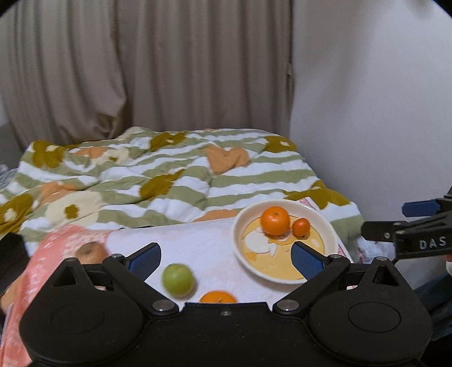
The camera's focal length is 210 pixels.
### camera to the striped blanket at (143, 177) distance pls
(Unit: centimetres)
~87.0 cm

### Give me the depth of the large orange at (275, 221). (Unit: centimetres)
~38.0 cm

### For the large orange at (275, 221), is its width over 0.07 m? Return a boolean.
false

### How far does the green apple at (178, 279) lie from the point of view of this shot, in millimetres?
~287 mm

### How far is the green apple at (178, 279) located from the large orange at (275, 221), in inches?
~7.9 in

